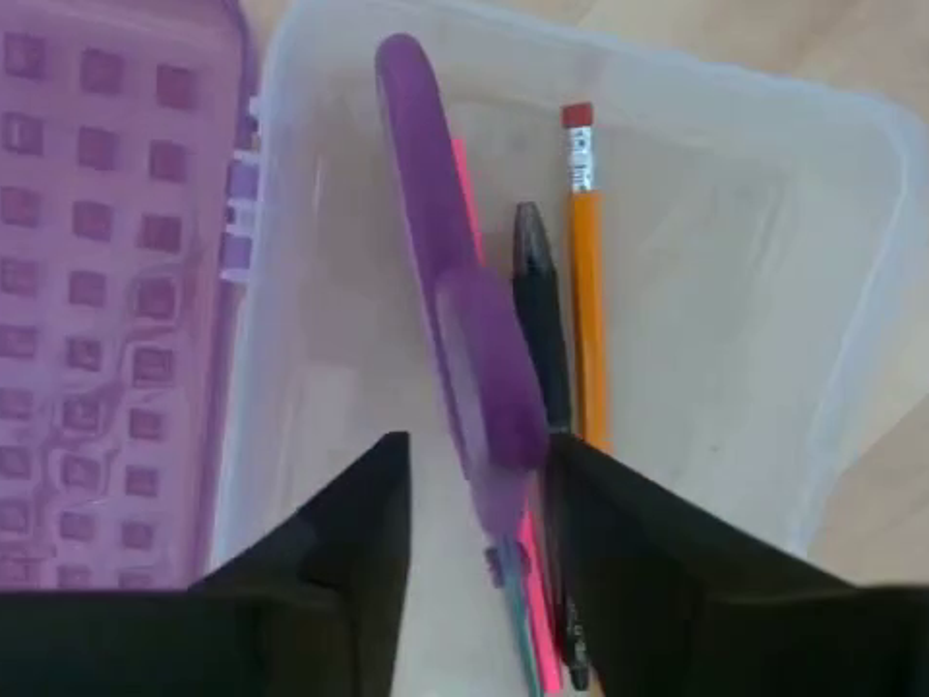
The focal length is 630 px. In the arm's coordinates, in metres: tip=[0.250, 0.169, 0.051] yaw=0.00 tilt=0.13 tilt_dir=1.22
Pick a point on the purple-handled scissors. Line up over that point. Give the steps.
Purple-handled scissors: pixel (459, 332)
Going straight down, the gripper lands at: (483, 464)
Offset right in the picture ≈ -0.006 m
Offset up in the picture ≈ 0.025 m
Picture right, in the arm's axes = (cos(yaw), sin(yaw)) = (cos(0.00), sin(0.00)) = (1.000, 0.000)
Picture up, in the arm's axes = (-sin(yaw), cos(yaw)) = (0.000, 1.000)
Move = offset right * picture right + offset up * picture up = -0.006 * (1.000, 0.000) + 0.025 * (0.000, 1.000) = (-0.006, 0.025) m
Target = tip + move = (0.250, 0.169) + (-0.006, 0.025) = (0.244, 0.194) m
Length of the move = sqrt((-0.006)^2 + 0.025^2) = 0.026 m
Already lined up (within 0.02 m)? 0.026 >= 0.02, so no
